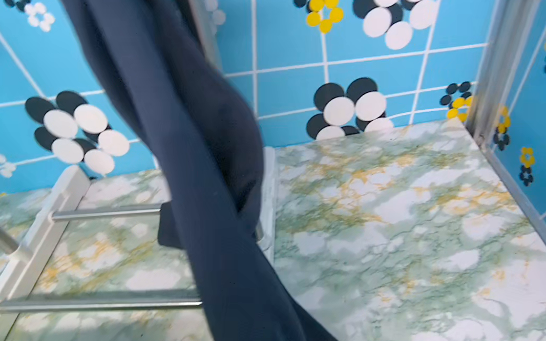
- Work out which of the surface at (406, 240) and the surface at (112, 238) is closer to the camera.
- The surface at (406, 240)
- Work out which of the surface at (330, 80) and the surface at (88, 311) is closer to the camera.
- The surface at (88, 311)
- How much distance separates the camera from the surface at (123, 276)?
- Approximately 531mm
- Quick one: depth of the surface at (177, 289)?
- Approximately 502mm
